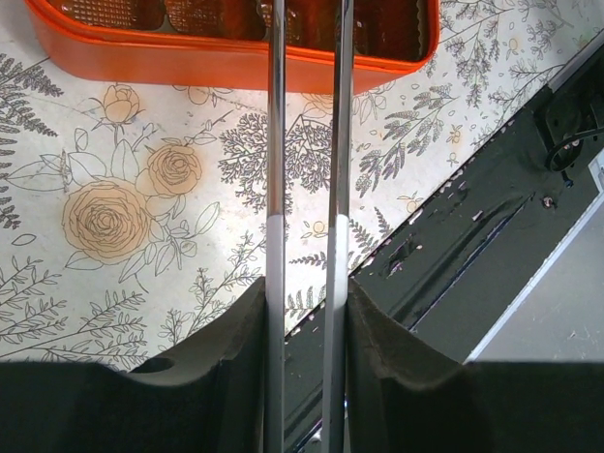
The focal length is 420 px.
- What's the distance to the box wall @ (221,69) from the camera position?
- 19.7 cm
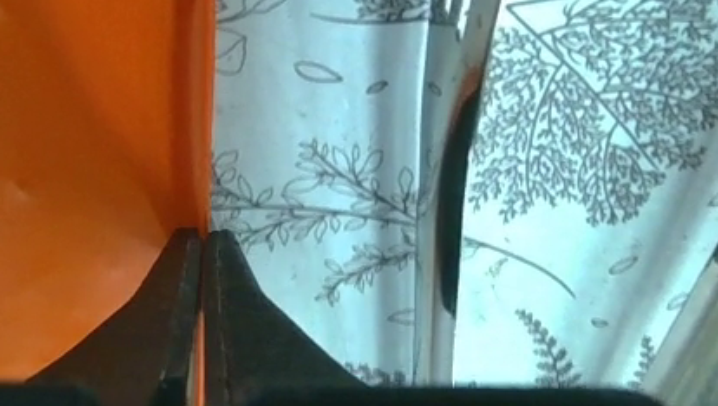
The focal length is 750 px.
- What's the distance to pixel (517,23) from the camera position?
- 13.7 cm
